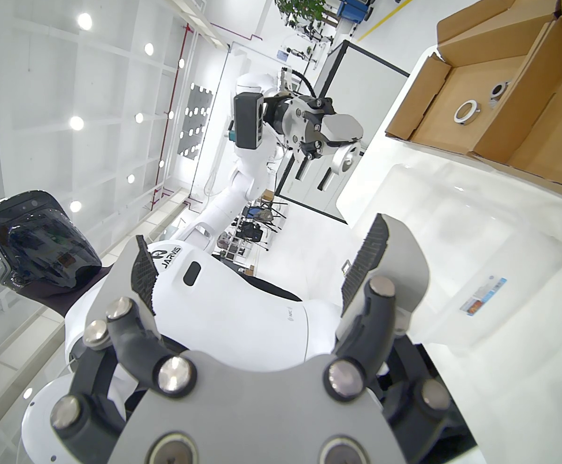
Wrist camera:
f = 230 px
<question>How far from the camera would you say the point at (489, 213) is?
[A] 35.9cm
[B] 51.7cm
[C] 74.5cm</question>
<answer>A</answer>
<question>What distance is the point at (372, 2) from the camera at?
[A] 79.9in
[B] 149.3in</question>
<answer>B</answer>
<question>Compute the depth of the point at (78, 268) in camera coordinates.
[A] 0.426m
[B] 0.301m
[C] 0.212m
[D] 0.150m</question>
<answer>A</answer>
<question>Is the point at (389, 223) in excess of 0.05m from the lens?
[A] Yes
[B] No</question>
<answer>A</answer>
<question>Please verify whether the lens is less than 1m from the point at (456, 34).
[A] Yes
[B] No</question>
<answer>A</answer>
